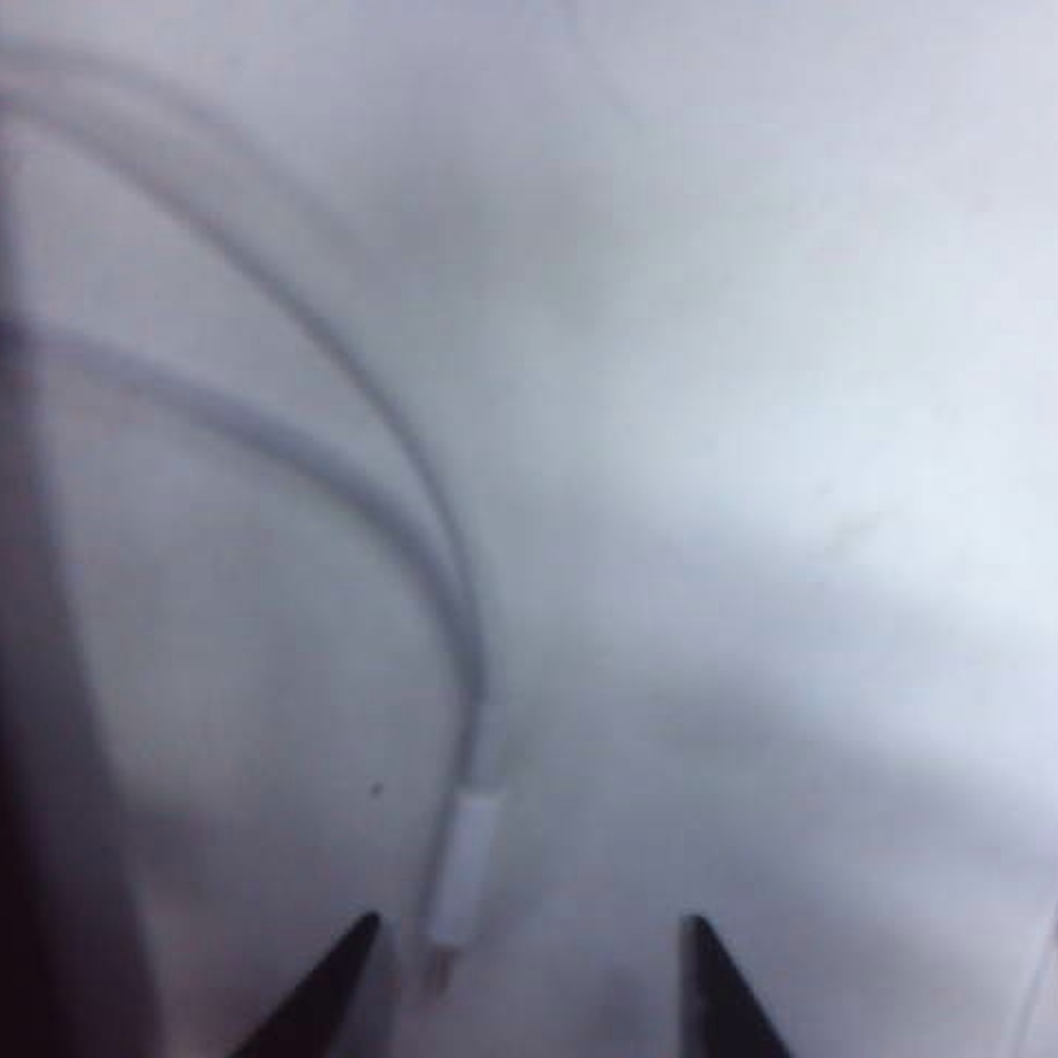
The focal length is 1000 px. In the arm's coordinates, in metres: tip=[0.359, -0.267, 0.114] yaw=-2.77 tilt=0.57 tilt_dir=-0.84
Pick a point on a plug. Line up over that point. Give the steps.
Plug: pixel (463, 856)
Going straight down, the gripper lands at: (606, 846)
Gap right in the image ≈ -0.018 m
Gap up in the image ≈ -0.003 m
Image right, in the arm's axes = (cos(yaw), sin(yaw)) = (cos(-2.77), sin(-2.77)) = (-0.932, -0.363)
Image up, in the arm's axes = (-sin(yaw), cos(yaw)) = (0.363, -0.932)
Move = gap right × image right + gap up × image up = -0.018 × (-0.932, -0.363) + (-0.003) × (0.363, -0.932) = (0.016, 0.009) m
Goal = tip + move = (0.359, -0.267) + (0.016, 0.009) = (0.375, -0.258) m
Length of the move = √(0.016² + 0.009²) = 0.018 m
Lined up already (within 0.02 m)? 0.018 < 0.02, so yes
